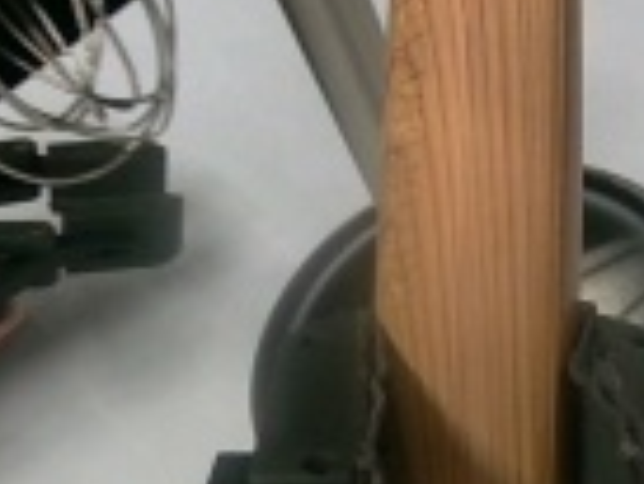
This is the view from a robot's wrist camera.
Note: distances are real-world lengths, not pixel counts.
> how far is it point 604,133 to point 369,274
3.7 inches
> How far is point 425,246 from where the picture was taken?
4.0 inches
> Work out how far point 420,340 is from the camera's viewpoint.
3.9 inches
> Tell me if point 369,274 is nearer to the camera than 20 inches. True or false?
true
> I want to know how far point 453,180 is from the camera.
4.0 inches
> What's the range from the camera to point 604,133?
13.8 inches
